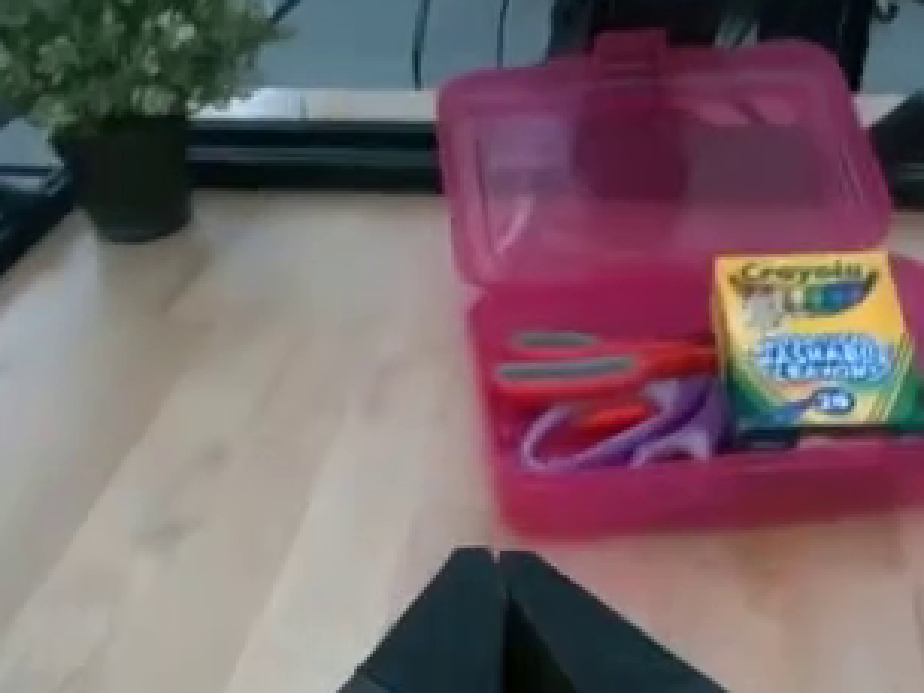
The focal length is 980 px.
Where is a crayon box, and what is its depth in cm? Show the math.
Pixel: (819, 349)
Opposite edges: (722, 349), (906, 338)
Size in the image = sqrt((906 - 722)^2 + (349 - 338)^2) = 184 px
Real size: about 7.1 cm
Depth = focal length * real size / size in the image = 980 * 7.1 / 184 = 37.8 cm
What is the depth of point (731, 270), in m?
0.42
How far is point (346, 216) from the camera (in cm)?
62.0
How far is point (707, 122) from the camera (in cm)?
51.3
